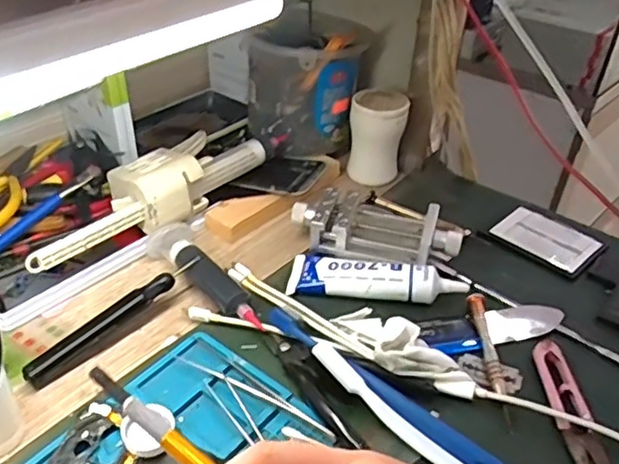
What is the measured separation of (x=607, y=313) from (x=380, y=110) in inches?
10.05

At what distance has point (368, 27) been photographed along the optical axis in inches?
25.86

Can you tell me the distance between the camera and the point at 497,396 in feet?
1.352

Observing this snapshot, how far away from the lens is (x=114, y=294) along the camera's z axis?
0.489m

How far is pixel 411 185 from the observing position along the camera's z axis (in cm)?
63.8

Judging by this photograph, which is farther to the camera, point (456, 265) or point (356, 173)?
point (356, 173)

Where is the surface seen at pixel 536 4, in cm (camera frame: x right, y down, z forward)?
(41.2, -41.6, 117.0)

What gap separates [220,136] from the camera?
0.665m

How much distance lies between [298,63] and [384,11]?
125 mm

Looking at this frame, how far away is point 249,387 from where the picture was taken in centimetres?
40.3

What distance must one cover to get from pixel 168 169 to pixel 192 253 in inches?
2.89

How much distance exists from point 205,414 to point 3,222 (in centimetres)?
25.3

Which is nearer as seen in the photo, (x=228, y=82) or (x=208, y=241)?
(x=208, y=241)

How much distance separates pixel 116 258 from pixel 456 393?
0.294 meters

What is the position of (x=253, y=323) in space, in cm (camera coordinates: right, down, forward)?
(-4.2, 6.8, 45.1)

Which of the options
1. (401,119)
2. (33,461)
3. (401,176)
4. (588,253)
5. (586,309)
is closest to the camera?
(33,461)

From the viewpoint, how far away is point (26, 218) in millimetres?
509

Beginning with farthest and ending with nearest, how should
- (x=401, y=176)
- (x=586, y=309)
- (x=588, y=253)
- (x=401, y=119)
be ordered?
(x=401, y=176)
(x=401, y=119)
(x=588, y=253)
(x=586, y=309)

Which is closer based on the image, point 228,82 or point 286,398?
point 286,398

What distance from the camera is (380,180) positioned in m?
0.640

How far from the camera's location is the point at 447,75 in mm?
528

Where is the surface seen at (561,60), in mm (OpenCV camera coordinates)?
(447, -305, 1141)

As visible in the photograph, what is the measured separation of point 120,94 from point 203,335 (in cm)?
24.8
